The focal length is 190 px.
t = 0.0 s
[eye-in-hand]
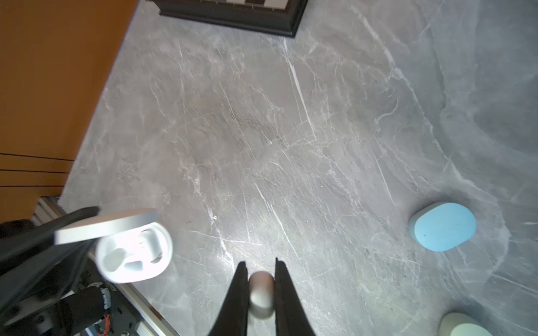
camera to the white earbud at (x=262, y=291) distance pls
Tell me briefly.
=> That's 8.1 cm.
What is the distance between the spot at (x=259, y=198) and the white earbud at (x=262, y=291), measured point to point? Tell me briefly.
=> 22.3 cm
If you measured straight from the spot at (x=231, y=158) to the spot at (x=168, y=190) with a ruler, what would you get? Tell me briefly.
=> approx 14.4 cm
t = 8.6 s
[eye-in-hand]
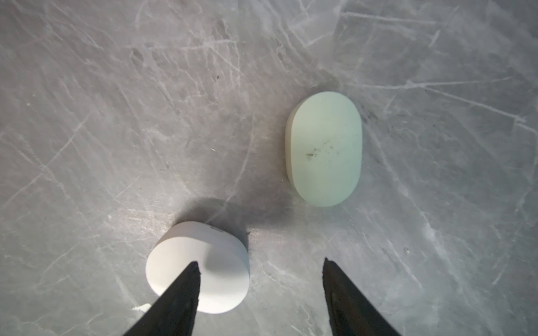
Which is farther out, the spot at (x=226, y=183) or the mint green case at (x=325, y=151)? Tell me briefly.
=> I think the spot at (x=226, y=183).
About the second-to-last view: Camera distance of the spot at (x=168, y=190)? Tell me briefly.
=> Looks like 35.6 cm.
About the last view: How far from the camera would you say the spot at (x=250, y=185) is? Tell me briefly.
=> Depth: 12.8 cm.
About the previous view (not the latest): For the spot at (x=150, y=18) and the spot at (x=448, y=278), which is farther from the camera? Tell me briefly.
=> Looks like the spot at (x=150, y=18).
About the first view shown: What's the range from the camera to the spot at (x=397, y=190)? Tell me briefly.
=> Close to 25.3 cm.
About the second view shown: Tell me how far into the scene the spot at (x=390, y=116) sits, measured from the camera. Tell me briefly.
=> Somewhere near 13.2 cm.
